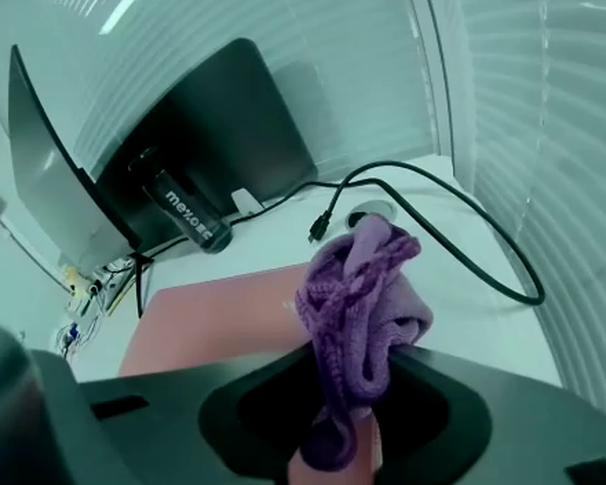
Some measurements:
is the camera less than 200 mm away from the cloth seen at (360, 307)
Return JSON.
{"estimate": true}
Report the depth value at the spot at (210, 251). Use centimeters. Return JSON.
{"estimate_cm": 37.8}
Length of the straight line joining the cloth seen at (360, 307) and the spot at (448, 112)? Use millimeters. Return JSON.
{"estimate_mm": 330}
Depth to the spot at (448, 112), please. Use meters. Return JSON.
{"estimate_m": 0.234}
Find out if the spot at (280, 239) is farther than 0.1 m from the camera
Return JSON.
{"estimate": true}
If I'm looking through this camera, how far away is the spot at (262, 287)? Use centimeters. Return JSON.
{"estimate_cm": 25.6}
